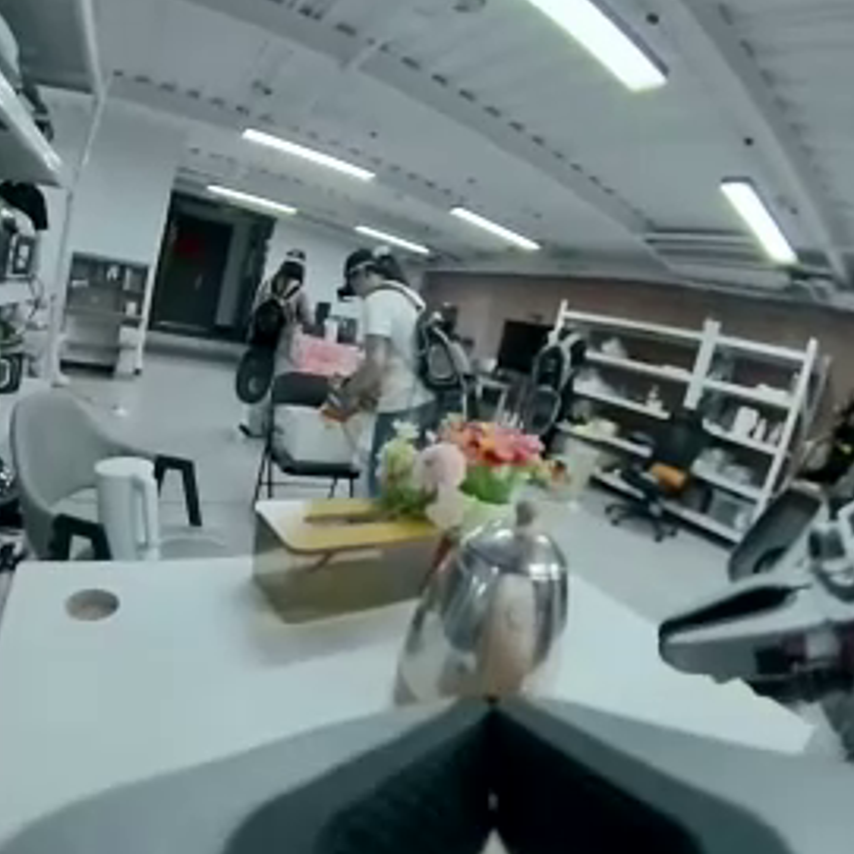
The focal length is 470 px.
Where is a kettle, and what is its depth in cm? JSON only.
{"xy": [480, 603], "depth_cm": 38.1}
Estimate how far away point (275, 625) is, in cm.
49.3
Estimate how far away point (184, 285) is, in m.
4.928
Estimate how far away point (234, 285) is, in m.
4.989
